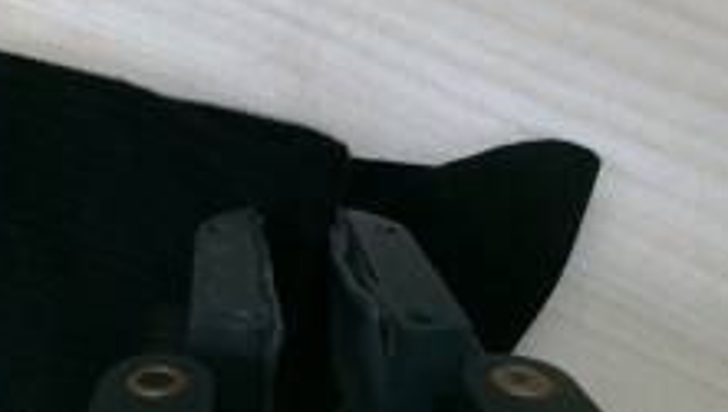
Operator: Say how far the surface at (676, 93) is from the surface at (561, 28). (in inches)
Robot: A string stretched from the surface at (676, 93) to the surface at (561, 28) would measure 1.2 inches.
Operator: depth of the surface at (70, 8)
(in inches)
Robot: From the lens, the surface at (70, 8) is about 7.2 inches away.
Operator: Distance from camera to the surface at (676, 93) minus distance to the black sock located at (31, 258): what is it? (in inches)
Robot: The depth of the surface at (676, 93) minus the depth of the black sock located at (31, 258) comes out to 1.4 inches.
Operator: Does the surface at (561, 28) lie beyond 20 inches of the camera? Reply YES or NO.
Robot: NO.
Operator: Let me know whether the surface at (324, 24) is farther from the camera than 4 inches. Reply YES or NO.
Robot: YES.
Operator: Determine whether the surface at (133, 169) is positioned farther from the camera than the surface at (90, 57). Reply YES or NO.
Robot: NO.
Operator: Tell me the distance from the viewpoint to the surface at (502, 407). (in inches)
Robot: From where the picture was taken, the surface at (502, 407) is about 2.8 inches away.
Operator: how far away is the surface at (90, 57) from the black sock located at (31, 258)
(in inches)
Robot: The Euclidean distance from the black sock located at (31, 258) to the surface at (90, 57) measures 2.3 inches.
